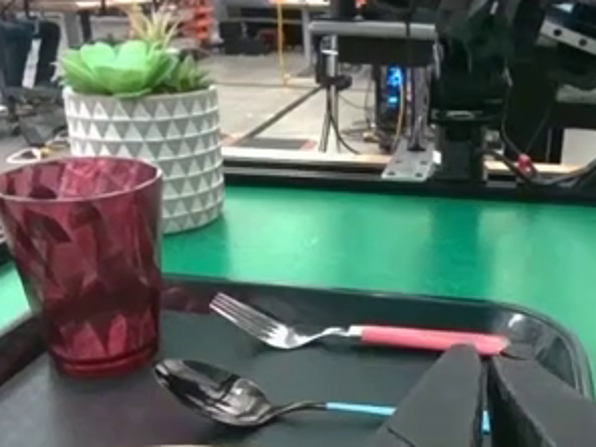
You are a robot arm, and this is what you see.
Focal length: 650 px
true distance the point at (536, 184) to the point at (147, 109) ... 42.7 cm
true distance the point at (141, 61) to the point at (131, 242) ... 29.6 cm
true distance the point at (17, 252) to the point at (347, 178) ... 47.1 cm
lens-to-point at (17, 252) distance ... 42.2 cm
